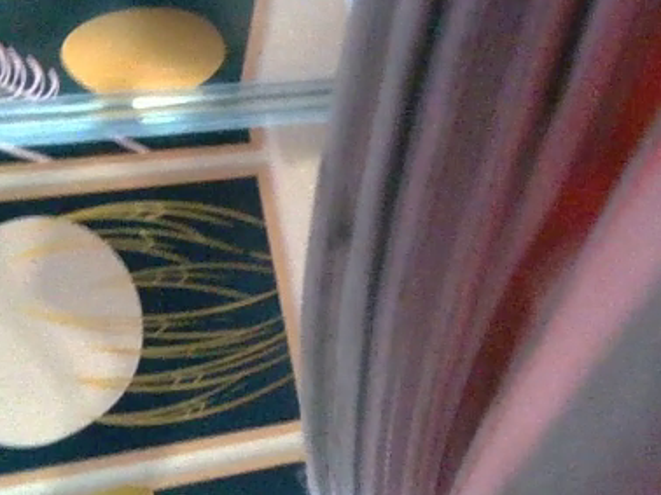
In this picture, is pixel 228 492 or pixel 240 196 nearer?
pixel 228 492

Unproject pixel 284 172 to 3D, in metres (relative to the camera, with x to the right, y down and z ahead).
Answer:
(-0.059, -0.095, 0.881)

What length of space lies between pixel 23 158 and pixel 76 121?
7.5cm

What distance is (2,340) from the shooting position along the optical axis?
73.8cm

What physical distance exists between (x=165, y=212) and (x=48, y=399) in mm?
251

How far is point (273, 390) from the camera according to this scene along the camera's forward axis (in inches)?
30.89

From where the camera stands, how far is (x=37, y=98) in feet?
2.623

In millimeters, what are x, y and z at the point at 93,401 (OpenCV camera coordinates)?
(-257, 167, 739)

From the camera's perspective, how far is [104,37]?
731mm

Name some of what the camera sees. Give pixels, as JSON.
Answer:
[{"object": "student bag", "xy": [595, 257]}]

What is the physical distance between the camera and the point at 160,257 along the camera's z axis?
80.9cm

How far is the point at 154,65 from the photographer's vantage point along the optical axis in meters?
0.796

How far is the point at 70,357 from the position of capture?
2.457 ft

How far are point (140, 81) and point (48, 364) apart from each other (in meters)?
0.344

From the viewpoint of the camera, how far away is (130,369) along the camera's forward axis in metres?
0.758

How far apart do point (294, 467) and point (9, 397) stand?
0.316 m

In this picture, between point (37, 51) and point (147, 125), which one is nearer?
point (37, 51)
